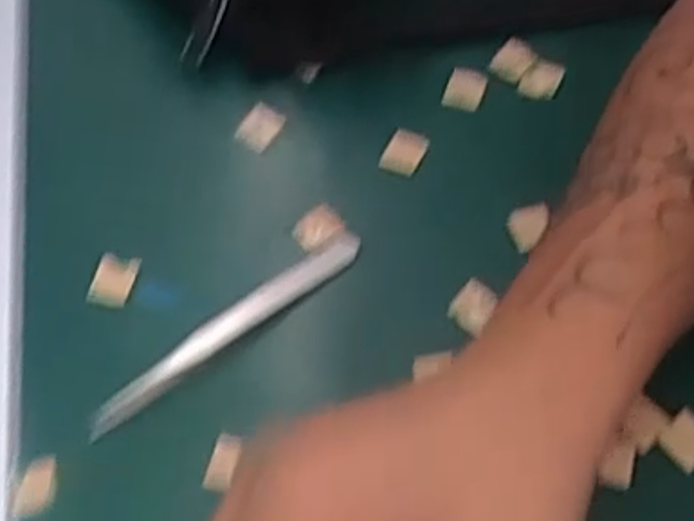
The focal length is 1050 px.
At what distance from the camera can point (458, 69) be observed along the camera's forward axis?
45.4cm

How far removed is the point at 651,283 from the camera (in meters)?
0.306

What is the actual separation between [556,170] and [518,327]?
0.617ft

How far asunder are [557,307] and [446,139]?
0.169 meters

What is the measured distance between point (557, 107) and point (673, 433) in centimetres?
15.9

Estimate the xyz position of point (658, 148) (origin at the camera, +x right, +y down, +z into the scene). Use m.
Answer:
(0.101, -0.036, 0.342)

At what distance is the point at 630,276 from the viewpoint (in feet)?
1.004

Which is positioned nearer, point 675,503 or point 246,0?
point 675,503

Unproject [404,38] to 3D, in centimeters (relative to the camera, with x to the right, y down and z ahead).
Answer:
(2.6, -9.8, 47.0)

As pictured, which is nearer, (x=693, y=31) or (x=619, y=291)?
(x=619, y=291)

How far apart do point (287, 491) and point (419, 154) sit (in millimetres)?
201

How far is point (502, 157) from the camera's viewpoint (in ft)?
1.541

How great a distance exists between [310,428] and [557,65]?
240 mm

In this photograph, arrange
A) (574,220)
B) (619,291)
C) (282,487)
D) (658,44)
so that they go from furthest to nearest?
(658,44) → (574,220) → (619,291) → (282,487)

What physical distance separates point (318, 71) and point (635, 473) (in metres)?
0.220

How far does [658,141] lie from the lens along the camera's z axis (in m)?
0.344

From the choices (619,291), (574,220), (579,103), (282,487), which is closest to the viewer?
(282,487)

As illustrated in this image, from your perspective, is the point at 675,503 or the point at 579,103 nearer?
the point at 675,503

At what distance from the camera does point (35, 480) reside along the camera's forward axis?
356 millimetres

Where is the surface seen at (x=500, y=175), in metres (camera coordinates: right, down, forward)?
(0.069, -0.038, 0.477)

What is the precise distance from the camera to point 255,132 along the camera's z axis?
1.468 feet

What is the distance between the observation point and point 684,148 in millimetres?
340

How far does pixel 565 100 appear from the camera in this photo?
1.495 feet
